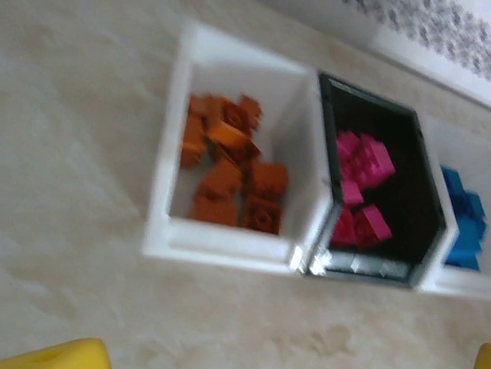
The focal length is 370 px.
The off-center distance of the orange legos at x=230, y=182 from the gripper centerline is 4.9 centimeters to the left.
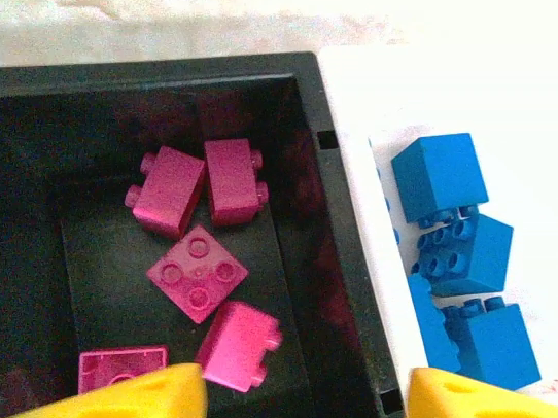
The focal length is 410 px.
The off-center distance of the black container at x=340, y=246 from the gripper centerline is 1.1 centimeters to the right.
